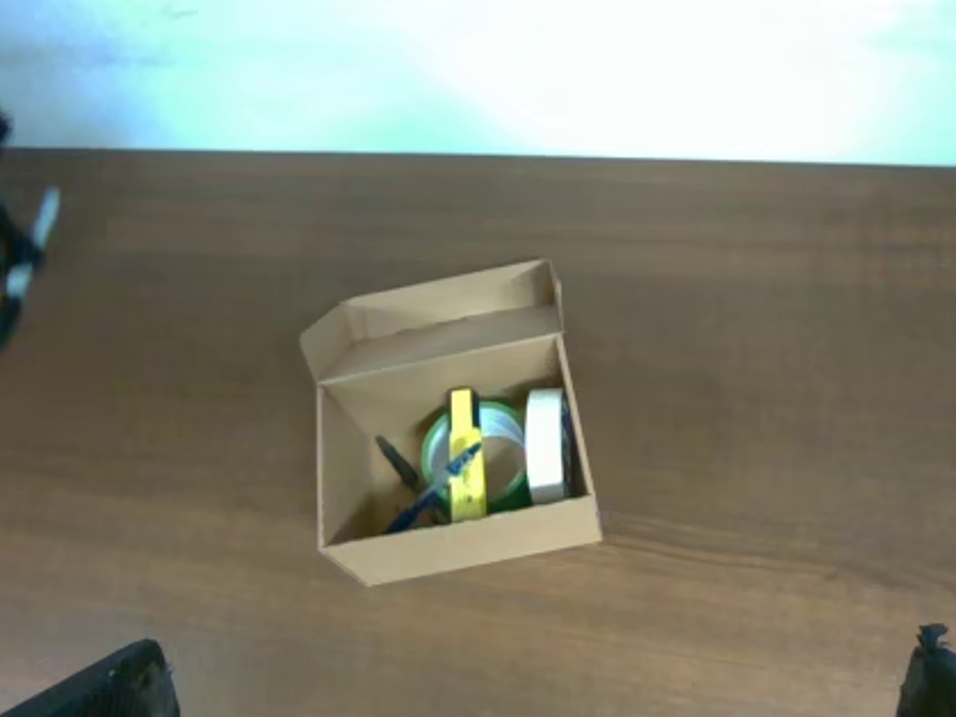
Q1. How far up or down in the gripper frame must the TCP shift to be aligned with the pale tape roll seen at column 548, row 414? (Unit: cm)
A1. 15.8 centimeters down

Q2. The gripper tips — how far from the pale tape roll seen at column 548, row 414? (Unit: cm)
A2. 45.0 centimeters

